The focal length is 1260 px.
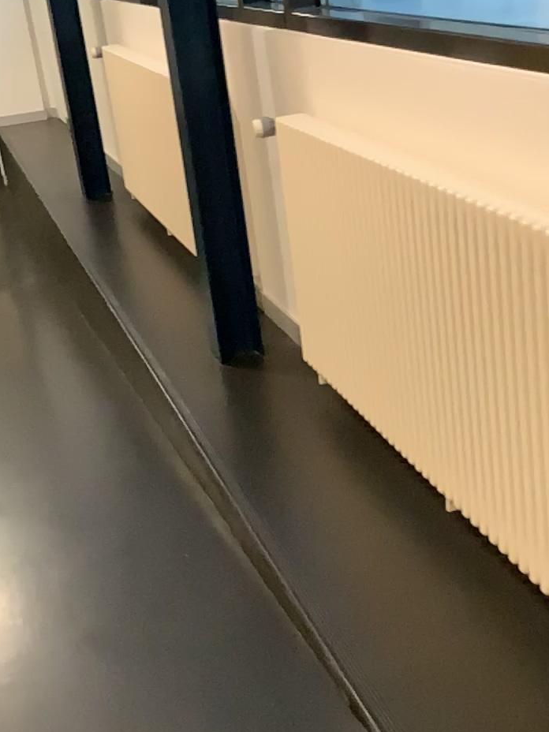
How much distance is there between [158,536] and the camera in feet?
11.0

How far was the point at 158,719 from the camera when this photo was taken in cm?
245

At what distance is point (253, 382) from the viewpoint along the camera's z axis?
4025 mm

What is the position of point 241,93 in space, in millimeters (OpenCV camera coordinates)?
(-111, -930, 4305)

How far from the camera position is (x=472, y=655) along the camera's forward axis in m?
2.42

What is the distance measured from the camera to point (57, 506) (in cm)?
368

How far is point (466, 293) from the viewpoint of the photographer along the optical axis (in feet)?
8.22

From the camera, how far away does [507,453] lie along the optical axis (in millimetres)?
2447

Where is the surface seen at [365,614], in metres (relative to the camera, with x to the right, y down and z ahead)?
(0.19, 0.52, 2.63)

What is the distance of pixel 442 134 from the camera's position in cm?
269

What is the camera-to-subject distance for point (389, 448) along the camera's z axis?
334cm
